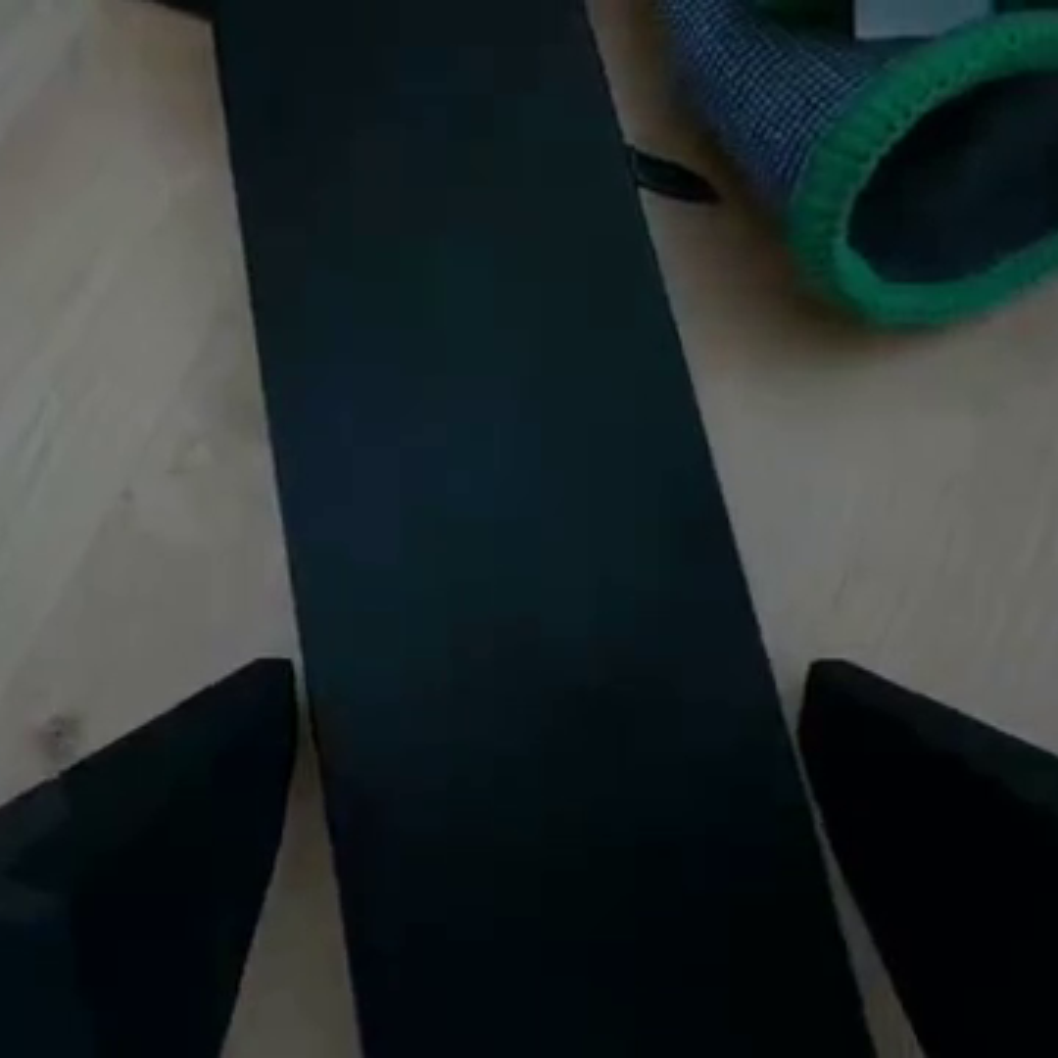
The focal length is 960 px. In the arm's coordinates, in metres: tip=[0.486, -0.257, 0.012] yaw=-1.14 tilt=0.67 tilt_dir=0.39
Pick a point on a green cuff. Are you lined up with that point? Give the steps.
Green cuff: pixel (980, 148)
Spot straight below the gripper: (538, 701)
Gap right in the picture ≈ 0.055 m
Gap up in the picture ≈ 0.067 m
Picture right, in the arm's axes = (cos(yaw), sin(yaw)) = (cos(-1.14), sin(-1.14)) = (0.418, -0.909)
Picture up, in the arm's axes = (-sin(yaw), cos(yaw)) = (0.909, 0.418)
Move = gap right * picture right + gap up * picture up = 0.055 * (0.418, -0.909) + 0.067 * (0.909, 0.418) = (0.084, -0.022) m
New position = tip + move = (0.486, -0.257) + (0.084, -0.022) = (0.570, -0.279) m
Length of the move = sqrt(0.084^2 + (-0.022)^2) = 0.087 m
Lined up (within 0.02 m)? 0.087 >= 0.02, so no
